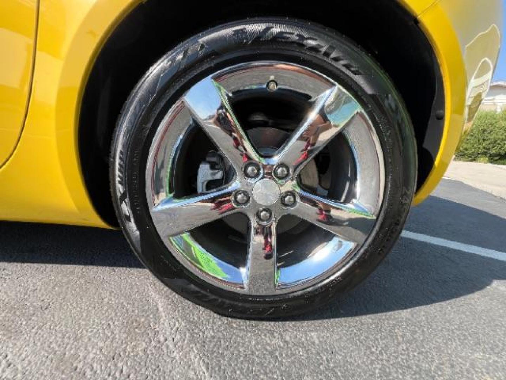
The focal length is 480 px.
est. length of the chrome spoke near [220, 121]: 193 mm
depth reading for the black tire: 986 mm
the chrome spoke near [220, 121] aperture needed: 70 mm
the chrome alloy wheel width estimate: 508 mm
